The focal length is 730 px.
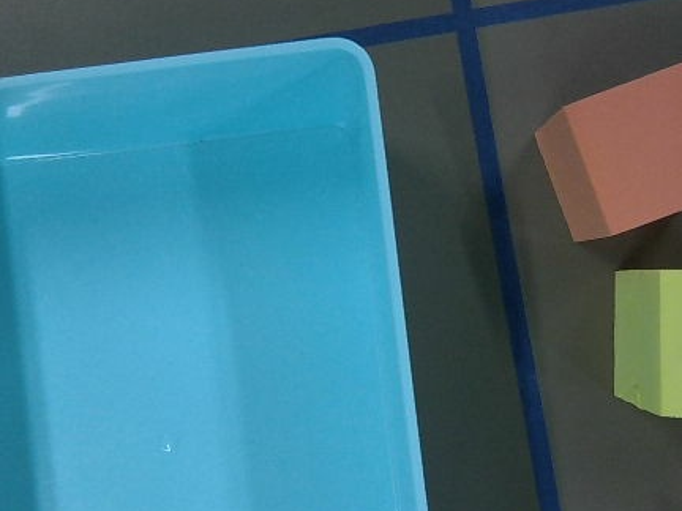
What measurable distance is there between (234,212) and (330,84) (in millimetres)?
93

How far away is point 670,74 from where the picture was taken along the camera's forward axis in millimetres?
318

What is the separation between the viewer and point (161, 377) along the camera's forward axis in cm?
37.7

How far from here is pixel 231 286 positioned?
14.84 inches

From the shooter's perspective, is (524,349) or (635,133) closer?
(635,133)

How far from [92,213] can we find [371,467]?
0.634 feet

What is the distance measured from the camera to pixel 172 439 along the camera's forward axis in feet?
1.234

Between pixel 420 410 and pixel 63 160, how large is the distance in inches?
8.82

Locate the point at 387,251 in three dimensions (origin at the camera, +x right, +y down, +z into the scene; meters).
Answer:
(0.018, -0.001, 0.275)

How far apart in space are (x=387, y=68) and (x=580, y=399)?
7.78 inches

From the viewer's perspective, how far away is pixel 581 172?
1.068 ft

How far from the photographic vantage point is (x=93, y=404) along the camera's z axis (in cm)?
37.8

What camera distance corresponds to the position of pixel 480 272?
37.5 centimetres

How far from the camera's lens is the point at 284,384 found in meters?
0.375

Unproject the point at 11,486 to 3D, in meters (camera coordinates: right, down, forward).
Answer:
(-0.167, 0.118, 0.378)

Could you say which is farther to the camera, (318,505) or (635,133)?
(318,505)

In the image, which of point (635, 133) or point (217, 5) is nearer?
point (635, 133)

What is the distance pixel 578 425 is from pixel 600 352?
0.039 metres

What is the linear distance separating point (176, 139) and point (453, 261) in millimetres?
154

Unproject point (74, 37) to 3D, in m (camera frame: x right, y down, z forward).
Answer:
(-0.138, -0.113, 0.385)

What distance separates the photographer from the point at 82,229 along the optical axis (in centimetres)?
38.0
